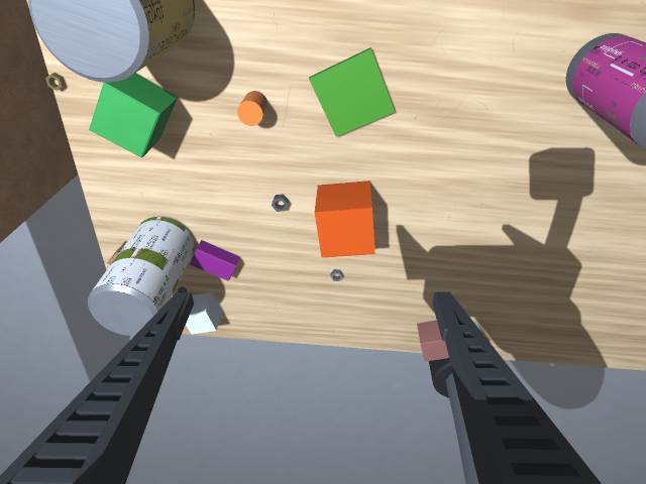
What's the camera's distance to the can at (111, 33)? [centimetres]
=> 27.3 centimetres
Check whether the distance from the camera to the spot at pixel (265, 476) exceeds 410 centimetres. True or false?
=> false
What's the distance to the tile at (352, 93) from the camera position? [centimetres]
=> 38.9 centimetres
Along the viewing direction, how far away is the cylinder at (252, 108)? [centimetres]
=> 37.8 centimetres
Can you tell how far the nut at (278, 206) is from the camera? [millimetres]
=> 464 millimetres
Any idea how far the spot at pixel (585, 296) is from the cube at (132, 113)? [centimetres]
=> 53.2 centimetres
